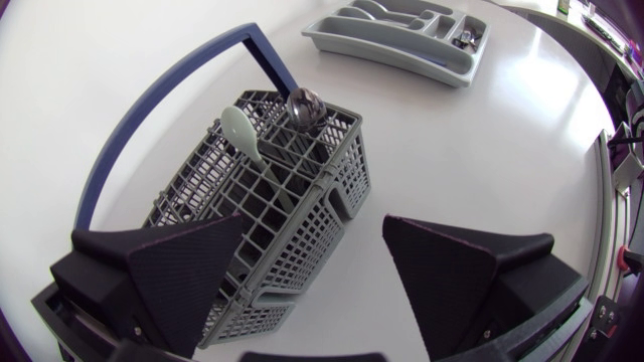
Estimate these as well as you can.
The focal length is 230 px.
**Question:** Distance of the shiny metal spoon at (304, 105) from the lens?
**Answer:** Approximately 166 mm

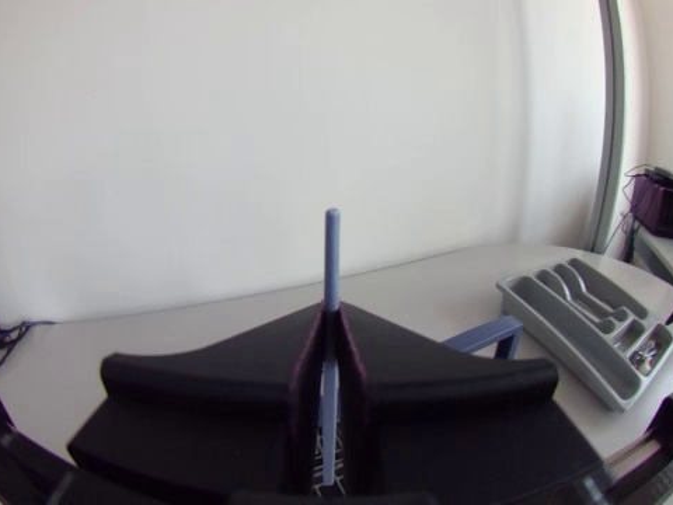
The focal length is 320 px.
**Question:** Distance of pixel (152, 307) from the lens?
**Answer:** Approximately 612 mm

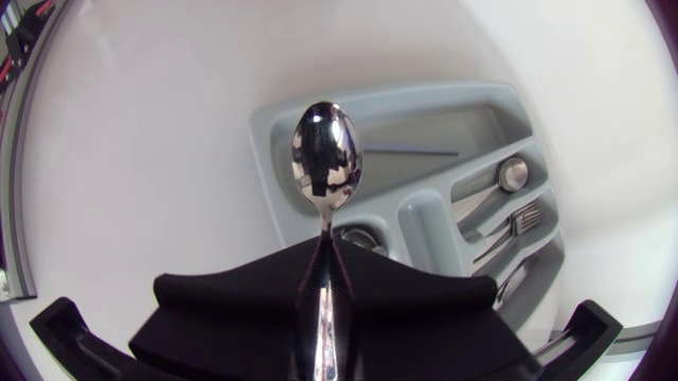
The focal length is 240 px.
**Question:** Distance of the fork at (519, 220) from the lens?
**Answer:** Approximately 248 mm

